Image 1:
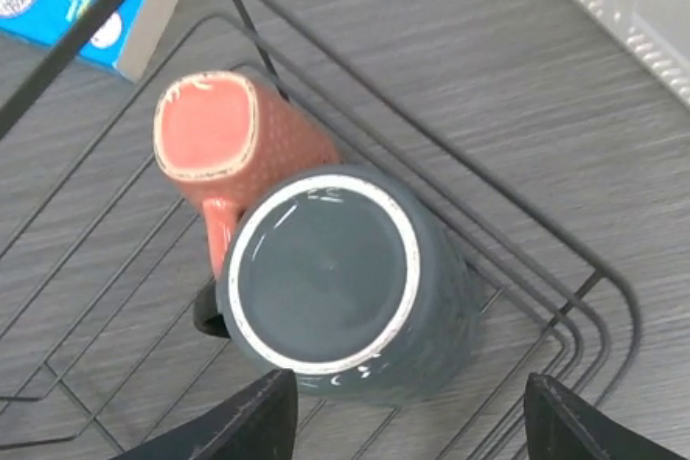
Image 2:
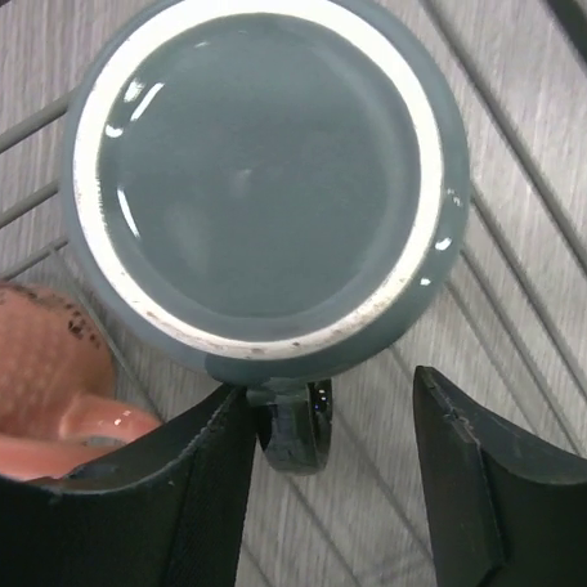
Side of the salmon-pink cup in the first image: left.
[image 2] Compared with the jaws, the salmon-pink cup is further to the left in the image.
